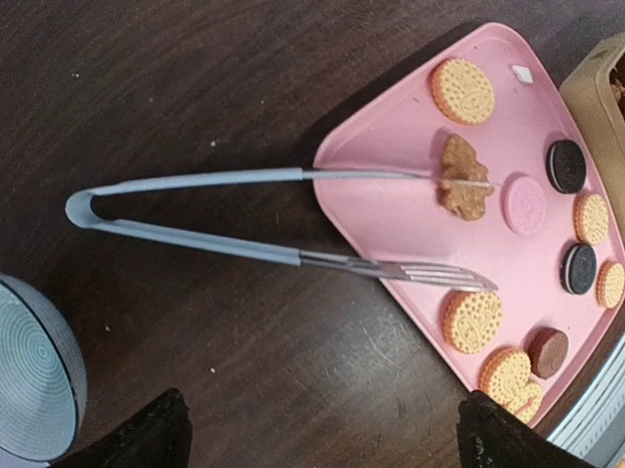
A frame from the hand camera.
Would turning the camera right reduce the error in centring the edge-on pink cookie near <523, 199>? yes
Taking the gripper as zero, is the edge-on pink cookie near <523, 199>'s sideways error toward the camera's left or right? right
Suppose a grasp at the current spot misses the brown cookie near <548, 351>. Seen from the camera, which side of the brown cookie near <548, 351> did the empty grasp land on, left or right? left
